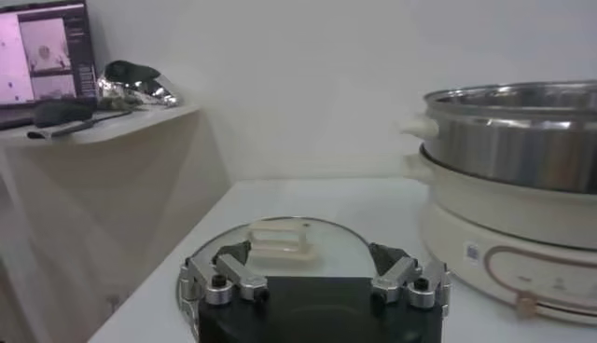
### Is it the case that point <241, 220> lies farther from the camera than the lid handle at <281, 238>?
yep

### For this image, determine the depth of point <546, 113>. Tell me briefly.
Close to 256 mm.

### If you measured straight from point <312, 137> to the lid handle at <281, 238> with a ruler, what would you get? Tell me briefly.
About 375 mm apart.

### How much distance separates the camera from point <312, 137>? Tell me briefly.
762 mm or so.

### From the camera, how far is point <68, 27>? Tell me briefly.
737 mm.

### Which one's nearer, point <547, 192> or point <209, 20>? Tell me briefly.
Point <547, 192> is closest.

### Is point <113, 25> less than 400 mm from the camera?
nope

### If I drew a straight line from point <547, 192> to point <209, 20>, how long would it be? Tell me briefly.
Straight line: 721 mm.

